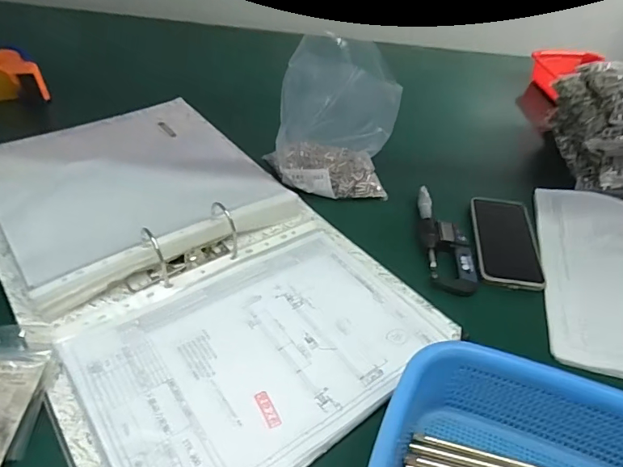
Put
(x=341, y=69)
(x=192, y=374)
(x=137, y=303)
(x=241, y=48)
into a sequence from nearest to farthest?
1. (x=192, y=374)
2. (x=137, y=303)
3. (x=341, y=69)
4. (x=241, y=48)

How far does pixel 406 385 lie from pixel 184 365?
200mm

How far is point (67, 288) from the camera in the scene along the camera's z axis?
45.7 cm

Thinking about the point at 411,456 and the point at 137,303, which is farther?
the point at 137,303

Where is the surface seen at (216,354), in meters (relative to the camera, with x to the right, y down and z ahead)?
(-0.087, 0.111, 0.434)

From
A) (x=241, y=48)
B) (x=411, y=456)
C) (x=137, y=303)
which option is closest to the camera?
(x=411, y=456)

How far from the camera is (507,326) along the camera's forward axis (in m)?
0.476

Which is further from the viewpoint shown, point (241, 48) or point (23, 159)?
point (241, 48)

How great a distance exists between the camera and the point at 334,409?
0.393 m

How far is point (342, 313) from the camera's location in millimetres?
472

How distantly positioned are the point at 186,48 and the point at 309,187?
0.647 meters

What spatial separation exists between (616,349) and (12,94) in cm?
91.7

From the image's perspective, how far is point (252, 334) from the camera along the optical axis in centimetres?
45.1

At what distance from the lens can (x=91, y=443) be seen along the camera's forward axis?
1.221 ft

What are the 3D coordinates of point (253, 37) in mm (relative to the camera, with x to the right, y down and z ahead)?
(-140, -474, 1134)

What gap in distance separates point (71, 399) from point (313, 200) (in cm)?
35.5

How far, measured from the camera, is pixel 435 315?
47.6 centimetres

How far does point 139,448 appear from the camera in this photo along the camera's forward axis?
362 mm

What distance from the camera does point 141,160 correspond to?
0.657 meters

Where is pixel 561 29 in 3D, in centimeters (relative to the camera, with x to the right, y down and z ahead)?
(54.0, -44.0, 99.0)

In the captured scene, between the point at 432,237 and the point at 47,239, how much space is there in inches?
17.22

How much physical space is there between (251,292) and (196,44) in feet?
2.640

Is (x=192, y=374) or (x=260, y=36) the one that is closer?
(x=192, y=374)
